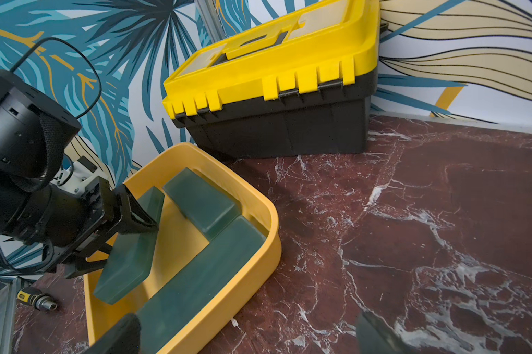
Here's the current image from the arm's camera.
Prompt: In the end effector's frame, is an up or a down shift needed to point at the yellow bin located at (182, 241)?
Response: down

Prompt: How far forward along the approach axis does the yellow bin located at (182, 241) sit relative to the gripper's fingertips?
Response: ~26.0cm

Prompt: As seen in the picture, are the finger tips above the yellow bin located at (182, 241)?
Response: no

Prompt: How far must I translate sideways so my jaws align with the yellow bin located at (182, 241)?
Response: 11.3cm left

